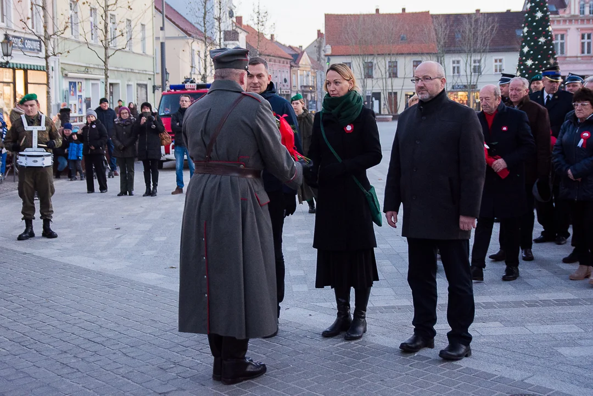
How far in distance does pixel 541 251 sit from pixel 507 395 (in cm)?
539

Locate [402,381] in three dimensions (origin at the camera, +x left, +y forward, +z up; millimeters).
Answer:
(-681, 4816, -1174)

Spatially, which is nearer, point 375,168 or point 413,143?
point 413,143

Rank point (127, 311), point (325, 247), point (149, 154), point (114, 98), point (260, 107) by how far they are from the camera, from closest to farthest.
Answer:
point (260, 107) < point (325, 247) < point (127, 311) < point (149, 154) < point (114, 98)

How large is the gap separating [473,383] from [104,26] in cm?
2954

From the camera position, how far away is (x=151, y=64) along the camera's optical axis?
1710 inches

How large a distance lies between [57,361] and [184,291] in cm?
126

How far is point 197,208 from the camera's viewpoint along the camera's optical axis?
15.7 ft

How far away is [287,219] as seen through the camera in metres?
12.6

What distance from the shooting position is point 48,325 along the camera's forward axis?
20.8 feet

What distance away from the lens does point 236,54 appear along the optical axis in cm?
484

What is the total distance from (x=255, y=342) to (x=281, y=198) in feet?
3.70

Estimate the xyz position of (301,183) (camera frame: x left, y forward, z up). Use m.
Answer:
(-0.04, 5.14, 0.10)

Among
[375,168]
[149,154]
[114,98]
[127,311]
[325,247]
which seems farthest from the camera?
[114,98]

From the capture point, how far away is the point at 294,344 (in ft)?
18.8

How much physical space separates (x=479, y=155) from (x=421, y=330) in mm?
1341

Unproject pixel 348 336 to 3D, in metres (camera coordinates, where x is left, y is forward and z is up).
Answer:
(-0.40, 5.77, -1.07)

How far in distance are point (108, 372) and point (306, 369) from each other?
1.34 m

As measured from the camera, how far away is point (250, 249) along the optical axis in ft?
15.6

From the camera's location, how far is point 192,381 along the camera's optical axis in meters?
4.91

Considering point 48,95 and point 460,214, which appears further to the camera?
point 48,95

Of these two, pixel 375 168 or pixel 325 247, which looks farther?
pixel 375 168

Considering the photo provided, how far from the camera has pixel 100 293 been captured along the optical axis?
7.52 meters
